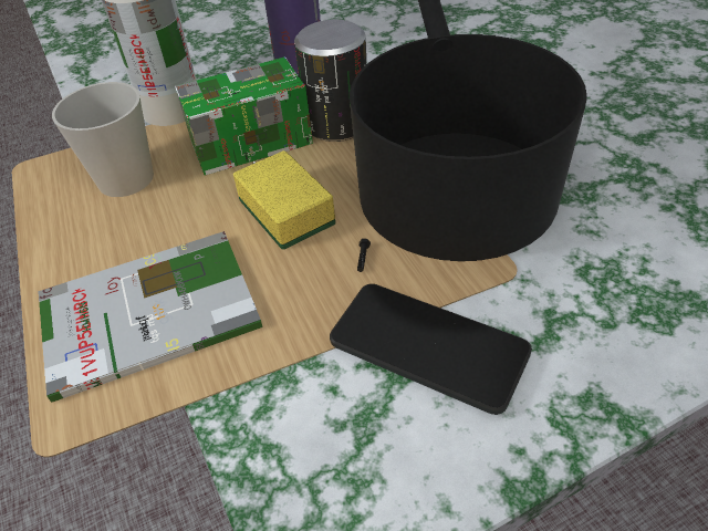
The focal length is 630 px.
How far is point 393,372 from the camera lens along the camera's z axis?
49.0 cm

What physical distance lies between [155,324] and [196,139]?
21.6 centimetres

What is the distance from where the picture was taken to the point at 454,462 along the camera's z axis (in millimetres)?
440

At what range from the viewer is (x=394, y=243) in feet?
1.931

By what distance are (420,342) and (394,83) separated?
277 mm

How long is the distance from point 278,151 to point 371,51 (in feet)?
0.805

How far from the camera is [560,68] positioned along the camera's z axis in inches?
22.77

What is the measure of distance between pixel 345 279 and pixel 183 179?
23.7 centimetres

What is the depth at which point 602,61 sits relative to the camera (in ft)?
2.593

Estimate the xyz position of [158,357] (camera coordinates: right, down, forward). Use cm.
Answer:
(-15.8, 7.5, 50.5)

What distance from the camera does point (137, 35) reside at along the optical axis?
671 millimetres

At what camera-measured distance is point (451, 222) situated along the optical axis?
1.758 feet

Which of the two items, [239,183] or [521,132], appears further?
[521,132]

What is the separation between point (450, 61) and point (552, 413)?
0.360 metres

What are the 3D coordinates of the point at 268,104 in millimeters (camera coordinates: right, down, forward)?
(-89, -167, 652)

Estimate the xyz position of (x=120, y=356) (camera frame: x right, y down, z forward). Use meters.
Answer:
(-0.190, 0.074, 0.506)

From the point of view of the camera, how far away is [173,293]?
550 millimetres

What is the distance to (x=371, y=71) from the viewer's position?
59.9cm

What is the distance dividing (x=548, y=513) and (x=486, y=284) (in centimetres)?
92.2
